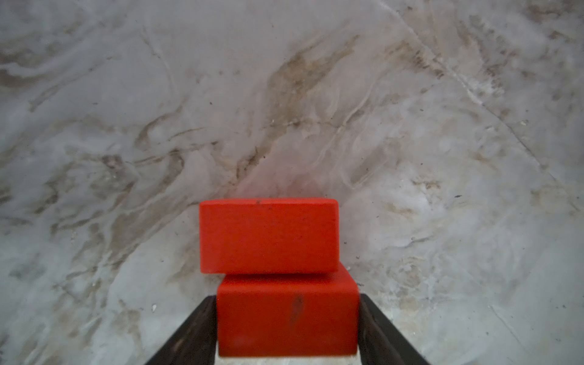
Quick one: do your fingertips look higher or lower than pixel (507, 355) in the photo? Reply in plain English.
In the photo, the fingertips appear higher than pixel (507, 355).

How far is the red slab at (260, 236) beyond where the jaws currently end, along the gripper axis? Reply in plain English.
0.9 centimeters or so.

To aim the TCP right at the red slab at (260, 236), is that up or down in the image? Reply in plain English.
Up in the wrist-cam view.

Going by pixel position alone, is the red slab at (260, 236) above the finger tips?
Yes.

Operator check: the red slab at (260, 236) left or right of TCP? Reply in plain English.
left

